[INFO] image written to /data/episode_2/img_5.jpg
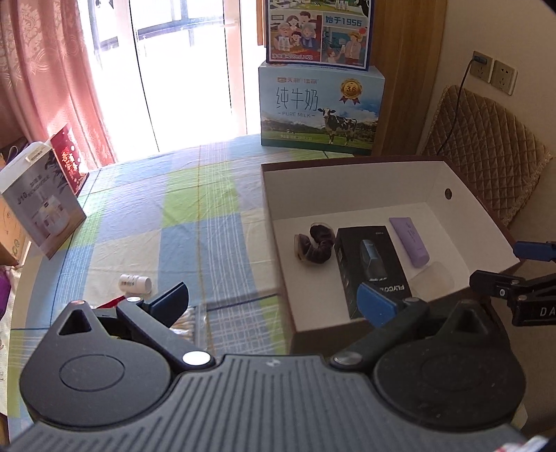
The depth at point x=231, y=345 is 29.6 cm.
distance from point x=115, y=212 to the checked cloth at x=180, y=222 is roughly 16.0 cm
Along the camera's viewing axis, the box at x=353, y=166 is 37.7 cm out.
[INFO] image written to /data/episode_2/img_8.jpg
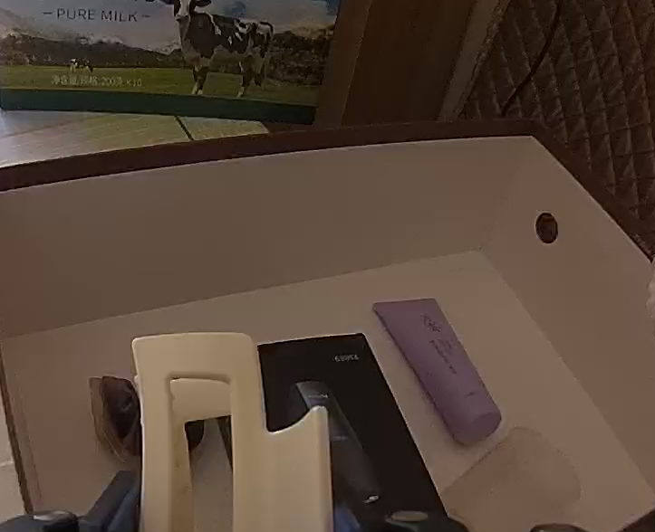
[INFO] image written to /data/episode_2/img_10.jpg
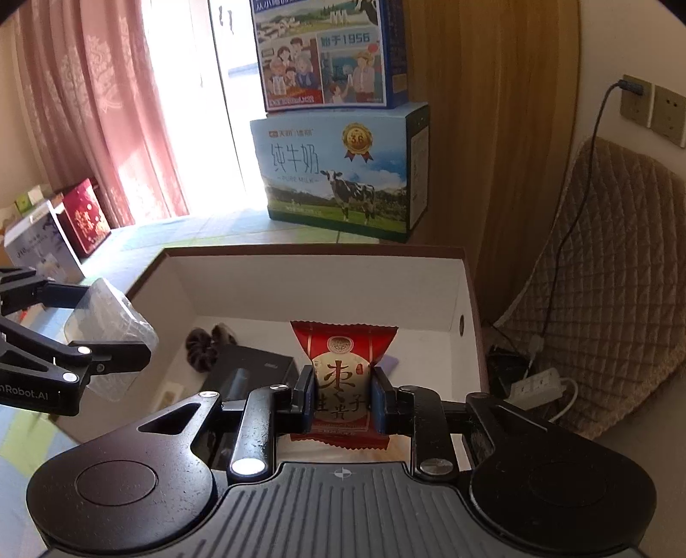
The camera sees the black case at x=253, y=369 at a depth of 29.0 cm.
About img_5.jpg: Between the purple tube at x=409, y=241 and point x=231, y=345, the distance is 30.8 cm.
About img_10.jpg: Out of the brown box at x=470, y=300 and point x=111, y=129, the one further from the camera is point x=111, y=129.
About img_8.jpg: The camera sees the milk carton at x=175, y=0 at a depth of 47.4 cm.
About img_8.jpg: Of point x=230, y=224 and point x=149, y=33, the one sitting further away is point x=149, y=33.
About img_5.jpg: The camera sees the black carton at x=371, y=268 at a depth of 31.6 cm.
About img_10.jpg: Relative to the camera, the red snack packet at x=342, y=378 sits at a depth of 12.3 cm.
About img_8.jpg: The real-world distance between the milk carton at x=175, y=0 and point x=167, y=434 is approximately 42.1 cm.
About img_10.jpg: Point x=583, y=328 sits 47.2 cm from the camera.
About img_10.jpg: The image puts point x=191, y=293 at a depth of 38.5 cm.
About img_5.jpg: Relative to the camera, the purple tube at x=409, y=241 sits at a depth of 37.5 cm.
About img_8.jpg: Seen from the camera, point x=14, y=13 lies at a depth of 45.2 cm.
